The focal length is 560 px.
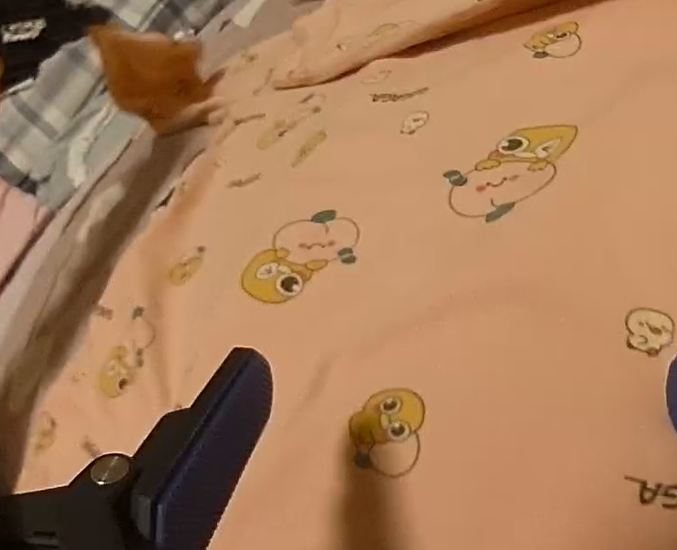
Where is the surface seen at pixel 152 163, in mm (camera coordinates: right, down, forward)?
(-167, -92, 475)

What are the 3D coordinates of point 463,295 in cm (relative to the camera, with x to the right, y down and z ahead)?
(3.4, 0.6, 14.9)

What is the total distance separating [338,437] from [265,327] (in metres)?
0.058

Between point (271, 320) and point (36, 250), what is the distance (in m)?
0.551

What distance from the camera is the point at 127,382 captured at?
24.1 cm

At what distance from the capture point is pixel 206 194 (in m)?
0.323

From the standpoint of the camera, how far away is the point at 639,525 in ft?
0.281

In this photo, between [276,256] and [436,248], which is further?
[276,256]

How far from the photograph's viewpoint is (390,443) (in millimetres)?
135

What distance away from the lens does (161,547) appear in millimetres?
73

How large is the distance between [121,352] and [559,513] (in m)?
0.218

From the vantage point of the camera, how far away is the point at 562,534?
9.5 cm

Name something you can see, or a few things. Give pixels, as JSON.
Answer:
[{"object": "cuff", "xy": [148, 74]}]

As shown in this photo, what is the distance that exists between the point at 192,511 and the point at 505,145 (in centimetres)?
14.7

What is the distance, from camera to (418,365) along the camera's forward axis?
145 mm

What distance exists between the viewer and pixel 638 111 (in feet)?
0.476

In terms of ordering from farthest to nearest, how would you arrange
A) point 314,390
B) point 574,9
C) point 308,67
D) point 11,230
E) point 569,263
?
point 11,230
point 308,67
point 574,9
point 314,390
point 569,263

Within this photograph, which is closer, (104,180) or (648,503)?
(648,503)
